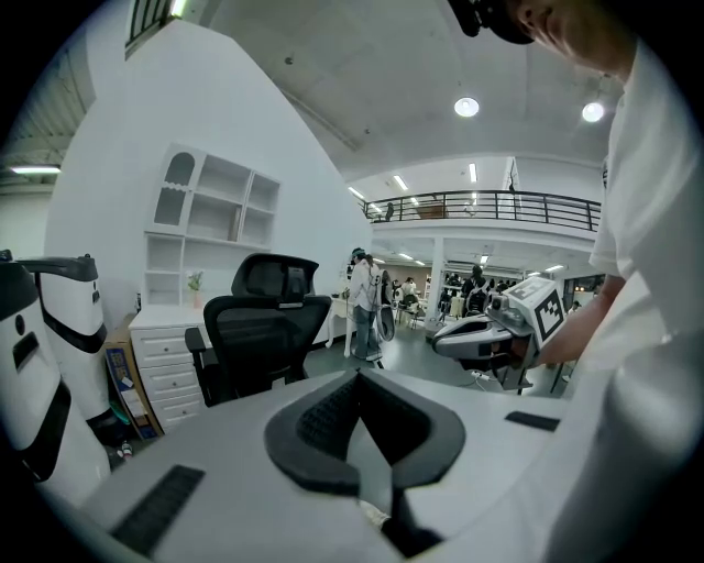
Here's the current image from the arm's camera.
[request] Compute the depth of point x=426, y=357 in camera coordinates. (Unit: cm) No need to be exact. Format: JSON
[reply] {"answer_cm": 229}
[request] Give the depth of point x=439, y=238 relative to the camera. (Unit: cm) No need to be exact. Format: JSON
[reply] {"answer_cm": 390}
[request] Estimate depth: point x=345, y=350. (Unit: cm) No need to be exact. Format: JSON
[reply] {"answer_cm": 217}
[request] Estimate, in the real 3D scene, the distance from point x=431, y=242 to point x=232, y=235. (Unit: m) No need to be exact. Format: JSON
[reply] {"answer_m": 4.62}
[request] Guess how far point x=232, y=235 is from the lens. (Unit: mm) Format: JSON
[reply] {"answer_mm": 1197}
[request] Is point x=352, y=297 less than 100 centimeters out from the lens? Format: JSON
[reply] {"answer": false}
